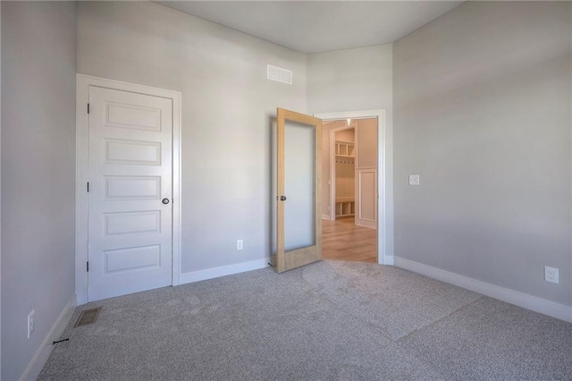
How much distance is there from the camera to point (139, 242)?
2486 millimetres

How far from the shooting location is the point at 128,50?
2.42 meters

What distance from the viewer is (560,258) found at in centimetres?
197

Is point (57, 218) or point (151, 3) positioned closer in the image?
point (57, 218)

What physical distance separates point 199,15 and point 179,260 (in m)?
2.75

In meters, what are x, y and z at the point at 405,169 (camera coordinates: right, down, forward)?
(1.55, -0.27, 3.15)

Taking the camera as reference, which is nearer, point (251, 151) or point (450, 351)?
point (450, 351)

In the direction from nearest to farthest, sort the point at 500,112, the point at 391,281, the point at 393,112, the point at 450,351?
the point at 450,351, the point at 500,112, the point at 391,281, the point at 393,112

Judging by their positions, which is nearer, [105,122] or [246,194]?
[105,122]

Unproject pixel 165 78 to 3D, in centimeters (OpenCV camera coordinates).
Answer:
(-129, -120, 260)

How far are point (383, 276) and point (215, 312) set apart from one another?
1.93 metres

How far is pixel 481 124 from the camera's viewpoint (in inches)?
95.3

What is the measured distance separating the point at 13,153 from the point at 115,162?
1.18 metres

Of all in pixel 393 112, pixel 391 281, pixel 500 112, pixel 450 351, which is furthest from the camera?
pixel 393 112

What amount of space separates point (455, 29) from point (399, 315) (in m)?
2.97

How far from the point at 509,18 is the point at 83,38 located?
3913 millimetres

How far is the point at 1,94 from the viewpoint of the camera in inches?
44.0

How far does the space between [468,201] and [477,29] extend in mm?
1736

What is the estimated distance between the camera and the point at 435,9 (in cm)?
262

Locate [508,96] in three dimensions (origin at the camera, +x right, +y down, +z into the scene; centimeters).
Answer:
(205, -86, 223)

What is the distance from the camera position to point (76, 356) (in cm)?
155

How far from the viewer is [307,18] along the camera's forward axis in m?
2.77

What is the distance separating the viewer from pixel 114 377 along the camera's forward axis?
137 centimetres
